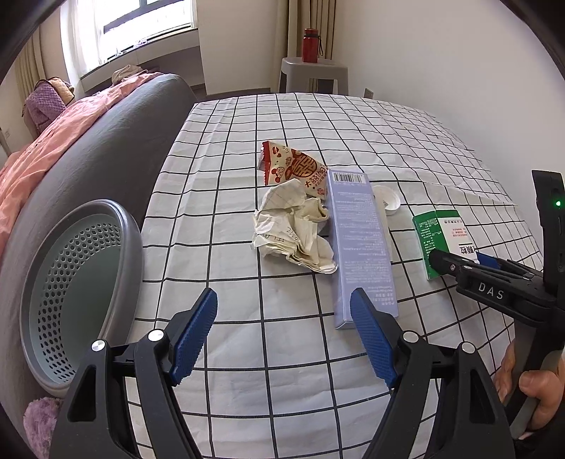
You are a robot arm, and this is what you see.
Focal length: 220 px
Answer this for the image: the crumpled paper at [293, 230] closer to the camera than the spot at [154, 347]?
No
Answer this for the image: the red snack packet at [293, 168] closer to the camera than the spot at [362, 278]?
No
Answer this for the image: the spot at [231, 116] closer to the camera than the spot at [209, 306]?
No
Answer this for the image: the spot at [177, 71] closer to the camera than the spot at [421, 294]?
No
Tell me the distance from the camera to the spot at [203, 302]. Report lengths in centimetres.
The camera is 9.9 cm from the spot at [203, 302].
